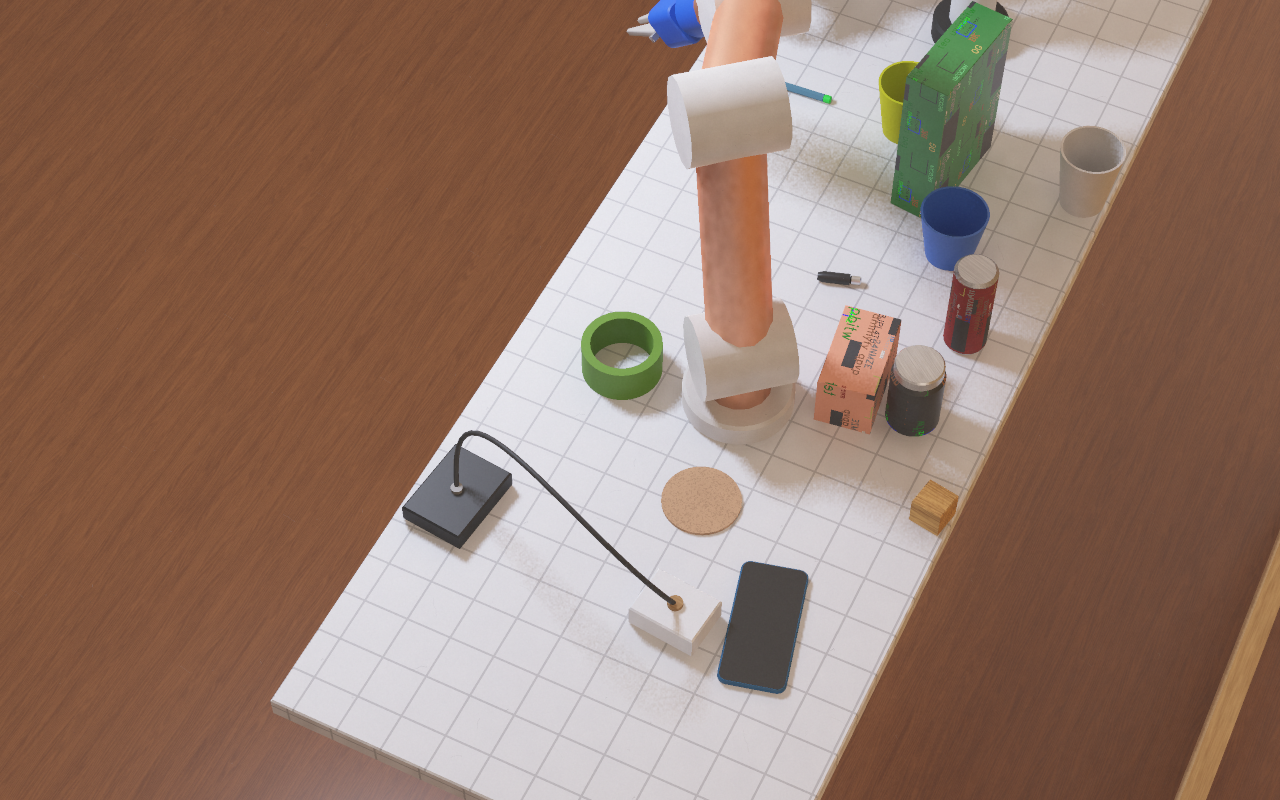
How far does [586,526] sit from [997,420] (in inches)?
22.12

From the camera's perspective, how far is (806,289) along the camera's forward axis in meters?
2.884

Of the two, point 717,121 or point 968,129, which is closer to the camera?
point 717,121

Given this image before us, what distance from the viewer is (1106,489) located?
3848mm

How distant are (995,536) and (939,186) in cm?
102.8

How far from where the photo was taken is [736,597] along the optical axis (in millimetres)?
2608

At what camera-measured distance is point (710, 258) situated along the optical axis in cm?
258.7

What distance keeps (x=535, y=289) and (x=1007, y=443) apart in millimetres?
870

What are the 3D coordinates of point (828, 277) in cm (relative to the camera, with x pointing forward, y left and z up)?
(287.9, -23.4, 15.2)

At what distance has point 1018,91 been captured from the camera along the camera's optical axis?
3086mm

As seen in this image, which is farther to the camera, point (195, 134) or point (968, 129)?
point (195, 134)

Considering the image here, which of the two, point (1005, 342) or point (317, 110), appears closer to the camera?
point (1005, 342)

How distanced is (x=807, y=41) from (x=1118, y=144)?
471 millimetres

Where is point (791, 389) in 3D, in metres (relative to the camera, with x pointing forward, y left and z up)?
(2.748, -0.179, 0.012)

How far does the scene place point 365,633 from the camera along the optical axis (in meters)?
2.590

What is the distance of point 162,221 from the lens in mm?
4202

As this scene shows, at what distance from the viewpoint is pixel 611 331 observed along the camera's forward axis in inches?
110.74
